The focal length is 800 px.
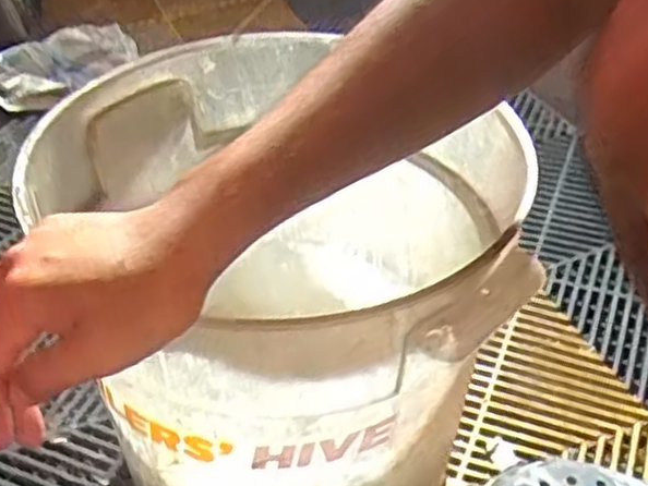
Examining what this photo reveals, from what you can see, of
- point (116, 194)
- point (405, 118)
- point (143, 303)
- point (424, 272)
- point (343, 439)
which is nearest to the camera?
point (143, 303)

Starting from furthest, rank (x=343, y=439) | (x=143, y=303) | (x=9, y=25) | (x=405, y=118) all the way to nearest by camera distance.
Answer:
1. (x=9, y=25)
2. (x=343, y=439)
3. (x=405, y=118)
4. (x=143, y=303)

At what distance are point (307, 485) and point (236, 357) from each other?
13.6 cm

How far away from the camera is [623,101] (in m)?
0.32

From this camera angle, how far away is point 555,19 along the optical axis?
398 millimetres

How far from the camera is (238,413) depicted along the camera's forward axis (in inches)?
16.82

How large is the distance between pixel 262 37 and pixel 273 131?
246mm

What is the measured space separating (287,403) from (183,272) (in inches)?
4.02

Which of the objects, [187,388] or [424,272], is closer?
[187,388]

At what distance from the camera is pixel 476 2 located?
382mm

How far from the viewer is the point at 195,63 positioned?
1.953ft

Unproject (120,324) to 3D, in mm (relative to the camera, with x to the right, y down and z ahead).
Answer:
(-89, 36, 348)

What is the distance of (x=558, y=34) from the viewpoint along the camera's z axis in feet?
1.32

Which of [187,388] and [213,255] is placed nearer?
[213,255]

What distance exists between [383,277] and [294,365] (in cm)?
29.5

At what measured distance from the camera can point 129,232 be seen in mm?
364

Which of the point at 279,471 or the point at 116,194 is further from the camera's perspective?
the point at 116,194

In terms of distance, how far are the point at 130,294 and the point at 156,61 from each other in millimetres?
278

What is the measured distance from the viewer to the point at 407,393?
45.7cm

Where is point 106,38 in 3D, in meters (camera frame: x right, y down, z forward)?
(-0.331, -0.310, 1.222)

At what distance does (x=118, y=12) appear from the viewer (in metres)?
1.33

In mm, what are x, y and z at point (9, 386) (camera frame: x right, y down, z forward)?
(-149, 68, 376)

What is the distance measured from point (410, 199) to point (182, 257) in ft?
1.07
